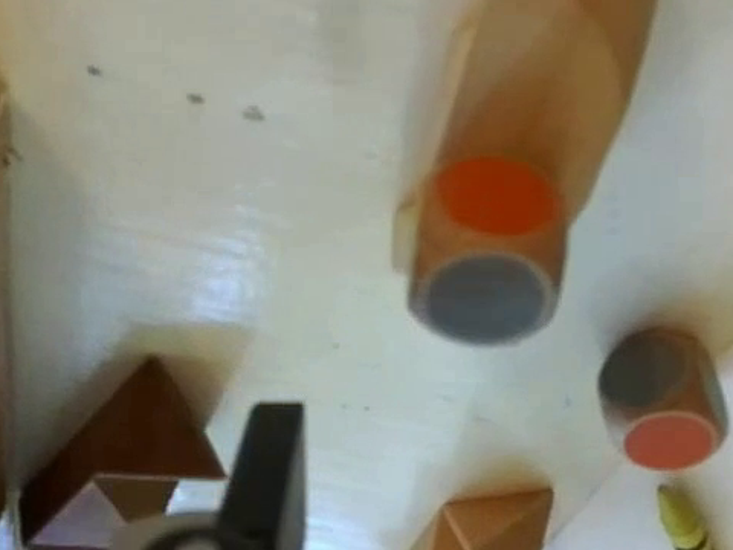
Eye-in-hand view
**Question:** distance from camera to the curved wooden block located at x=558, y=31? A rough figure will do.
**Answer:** Looks like 14cm.

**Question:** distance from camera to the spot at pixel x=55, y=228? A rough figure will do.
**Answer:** Looks like 20cm.

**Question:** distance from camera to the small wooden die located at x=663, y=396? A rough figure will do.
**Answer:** Looks like 20cm.

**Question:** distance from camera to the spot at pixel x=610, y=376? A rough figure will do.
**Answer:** Looks like 21cm.

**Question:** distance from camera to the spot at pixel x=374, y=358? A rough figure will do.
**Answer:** Looks like 22cm.

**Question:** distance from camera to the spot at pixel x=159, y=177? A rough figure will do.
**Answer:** Looks like 19cm.

